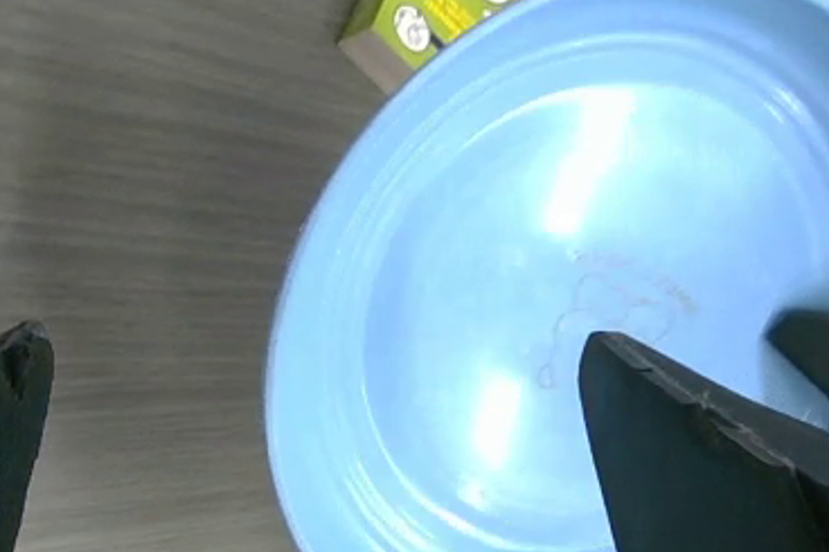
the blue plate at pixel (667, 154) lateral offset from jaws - Right: 9.2 centimeters
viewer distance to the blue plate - 23.9 centimeters
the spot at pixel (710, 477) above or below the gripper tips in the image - Below
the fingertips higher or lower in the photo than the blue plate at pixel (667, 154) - Lower
